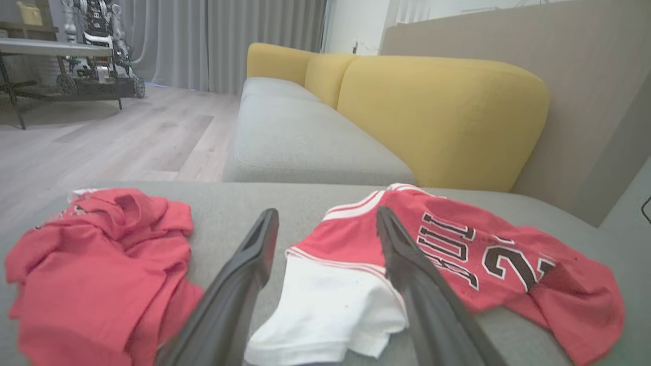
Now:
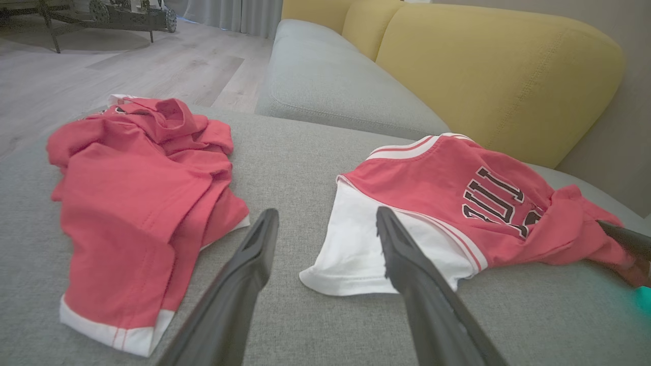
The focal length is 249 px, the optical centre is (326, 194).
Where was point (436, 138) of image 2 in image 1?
[382, 193]
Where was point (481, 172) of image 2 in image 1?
[426, 218]
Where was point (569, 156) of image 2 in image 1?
[520, 178]
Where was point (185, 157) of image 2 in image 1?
[143, 250]
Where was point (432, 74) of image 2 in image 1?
[387, 118]
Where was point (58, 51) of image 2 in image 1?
[23, 127]
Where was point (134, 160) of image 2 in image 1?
[90, 265]
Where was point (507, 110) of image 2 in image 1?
[455, 145]
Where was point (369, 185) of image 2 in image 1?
[324, 246]
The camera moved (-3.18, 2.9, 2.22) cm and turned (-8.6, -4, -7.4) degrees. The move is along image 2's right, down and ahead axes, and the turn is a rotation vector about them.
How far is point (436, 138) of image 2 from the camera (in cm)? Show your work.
Same point in image 1: (382, 193)
Lens distortion: small
Corrected for the turn = (382, 193) rotated by (8.6, 4, 7.4) degrees = (403, 164)
Disparity in x = 403 - 436 = -33 px
Pixels from centre = 403 - 326 = 77 px
Depth = (focal length × move right - pixels from centre × move ahead) / disparity = (249 × (-3.18) - 77 × 2.22) / (-33) = (-791.82 - 170.94) / (-33) = -962.76 / (-33) = 29.2 cm
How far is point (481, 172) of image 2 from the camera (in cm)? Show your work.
Same point in image 1: (426, 218)
Lens distortion: small
Corrected for the turn = (426, 218) rotated by (8.6, 4, 7.4) degrees = (444, 195)
Disparity in x = 444 - 481 = -37 px
Pixels from centre = 444 - 326 = 118 px
Depth = (focal length × move right - pixels from centre × move ahead) / disparity = (249 × (-3.18) - 118 × 2.22) / (-37) = (-791.82 - 261.96) / (-37) = -1053.78 / (-37) = 28.5 cm
